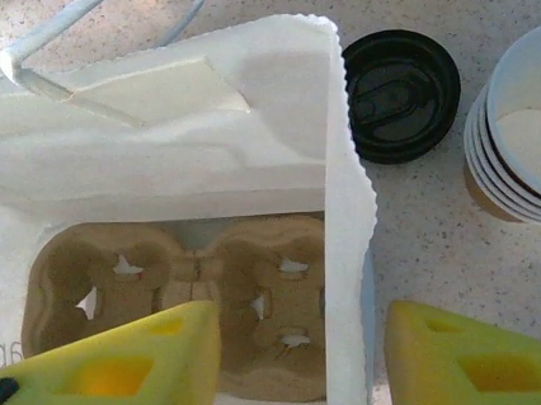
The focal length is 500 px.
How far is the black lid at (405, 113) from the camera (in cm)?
34.4
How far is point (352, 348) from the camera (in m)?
0.086
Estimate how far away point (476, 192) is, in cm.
30.9
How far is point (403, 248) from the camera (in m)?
0.344
